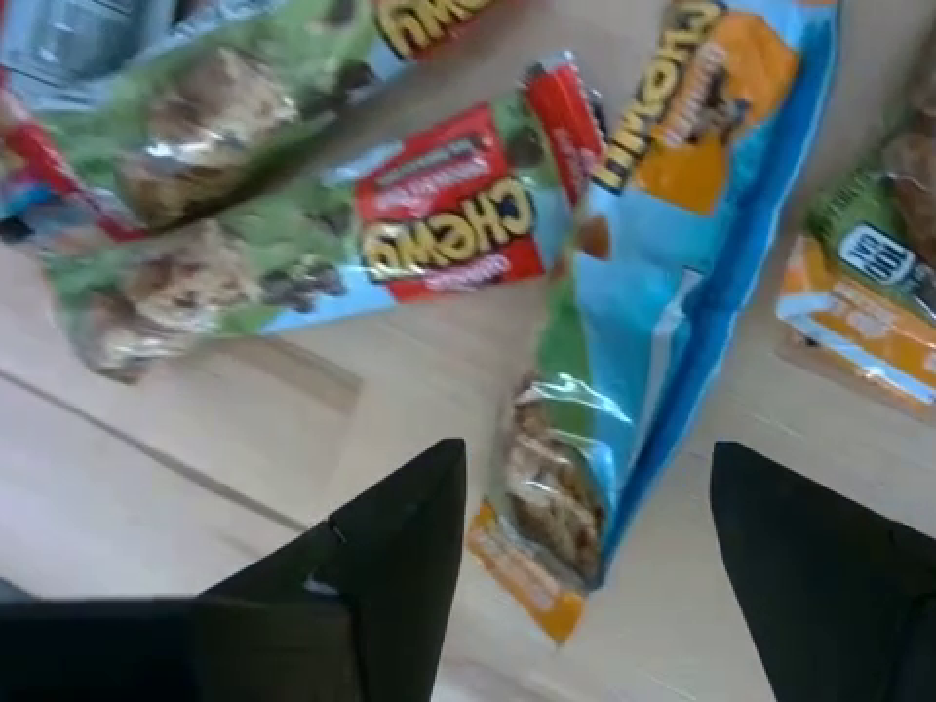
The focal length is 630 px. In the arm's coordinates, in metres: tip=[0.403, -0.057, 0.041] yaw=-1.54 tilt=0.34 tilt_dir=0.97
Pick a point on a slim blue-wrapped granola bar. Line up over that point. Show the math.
Slim blue-wrapped granola bar: at (615, 422)
Spot straight below the gripper: (598, 453)
Offset right in the picture ≈ 0.003 m
Offset up in the picture ≈ 0.006 m
Picture right, in the arm's axes = (cos(yaw), sin(yaw)) = (cos(-1.54), sin(-1.54)) = (0.031, -1.000)
Picture up, in the arm's axes = (-sin(yaw), cos(yaw)) = (1.000, 0.031)
Move = offset right × picture right + offset up × picture up = 0.003 × (0.031, -1.000) + 0.006 × (1.000, 0.031) = (0.006, -0.003) m
Goal = tip + move = (0.403, -0.057) + (0.006, -0.003) = (0.409, -0.060) m
Distance to move = √(0.006² + (-0.003)²) = 0.007 m
Lined up already (within 0.02 m)? 0.007 < 0.02, so yes
